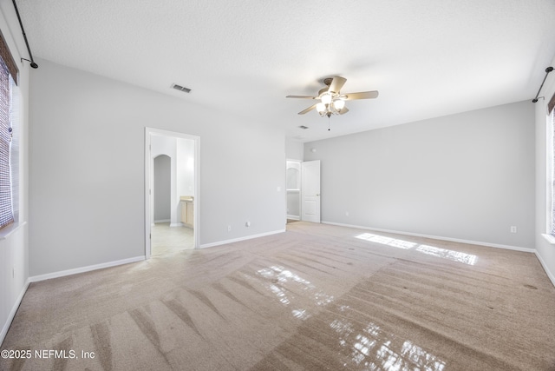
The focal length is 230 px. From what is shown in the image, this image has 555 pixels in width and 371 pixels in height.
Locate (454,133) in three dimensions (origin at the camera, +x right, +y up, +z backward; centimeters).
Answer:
(393, 115, -500)

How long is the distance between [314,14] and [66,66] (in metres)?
3.34

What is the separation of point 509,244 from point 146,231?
677cm

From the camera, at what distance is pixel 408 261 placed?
3.70 metres

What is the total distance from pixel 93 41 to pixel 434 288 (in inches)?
193

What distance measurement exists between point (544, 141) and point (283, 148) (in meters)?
4.75

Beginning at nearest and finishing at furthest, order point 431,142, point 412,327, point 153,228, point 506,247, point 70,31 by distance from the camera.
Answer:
point 412,327 → point 70,31 → point 506,247 → point 431,142 → point 153,228

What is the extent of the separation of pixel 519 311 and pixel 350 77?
130 inches

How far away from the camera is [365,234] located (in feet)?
18.9

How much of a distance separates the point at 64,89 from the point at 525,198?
7819 mm

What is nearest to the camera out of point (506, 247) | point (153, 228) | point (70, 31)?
point (70, 31)

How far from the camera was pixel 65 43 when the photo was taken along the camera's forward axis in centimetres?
259

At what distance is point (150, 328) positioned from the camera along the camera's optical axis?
1.92m

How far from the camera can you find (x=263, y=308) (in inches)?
88.5

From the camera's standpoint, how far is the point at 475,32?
92.8 inches

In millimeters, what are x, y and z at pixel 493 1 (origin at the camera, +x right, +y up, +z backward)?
(1902, 1616, -1983)

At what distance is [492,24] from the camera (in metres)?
2.25

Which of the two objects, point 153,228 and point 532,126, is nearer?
point 532,126

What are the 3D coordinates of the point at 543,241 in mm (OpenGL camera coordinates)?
(4091, -868, -3473)

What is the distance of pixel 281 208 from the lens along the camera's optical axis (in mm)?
6062

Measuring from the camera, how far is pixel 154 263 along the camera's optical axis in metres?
3.54

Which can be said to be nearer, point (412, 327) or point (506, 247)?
point (412, 327)

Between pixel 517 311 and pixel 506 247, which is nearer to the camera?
pixel 517 311
